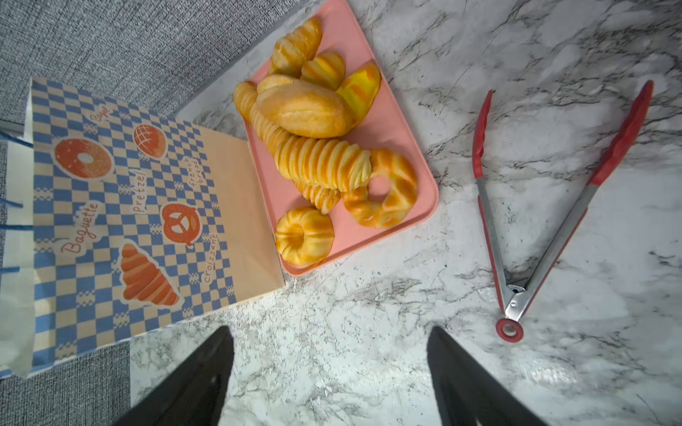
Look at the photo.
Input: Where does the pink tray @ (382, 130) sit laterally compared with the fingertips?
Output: Roughly 7.8 centimetres right.
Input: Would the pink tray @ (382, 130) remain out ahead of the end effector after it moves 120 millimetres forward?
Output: yes
